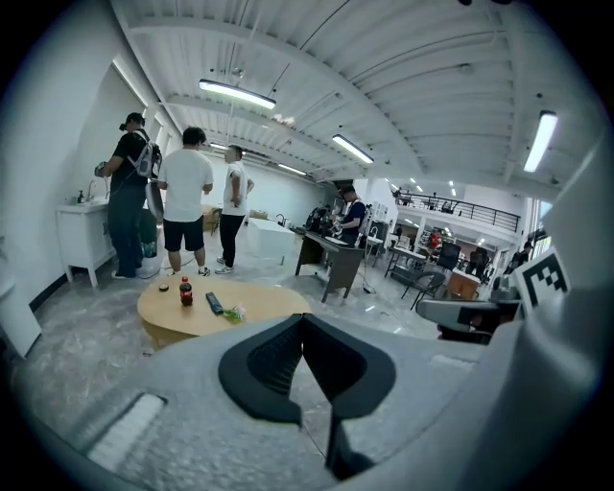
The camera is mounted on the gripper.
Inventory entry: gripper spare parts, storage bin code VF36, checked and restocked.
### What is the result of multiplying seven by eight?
Seven multiplied by eight equals fifty-six.

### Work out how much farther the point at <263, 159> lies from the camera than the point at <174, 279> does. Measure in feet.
13.4 feet.

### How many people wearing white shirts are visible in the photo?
Two people wearing white shirts are visible.

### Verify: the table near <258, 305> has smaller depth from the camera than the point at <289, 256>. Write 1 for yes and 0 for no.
1

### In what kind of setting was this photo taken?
It was taken in a large indoor workspace with white walls and a high white ceiling.

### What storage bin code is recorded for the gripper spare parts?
The recorded storage bin code is VF36.

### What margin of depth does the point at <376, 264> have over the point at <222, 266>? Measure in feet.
7.3 feet.

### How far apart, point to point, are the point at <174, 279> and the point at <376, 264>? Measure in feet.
15.6 feet.

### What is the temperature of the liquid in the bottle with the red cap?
The photo cannot show that.

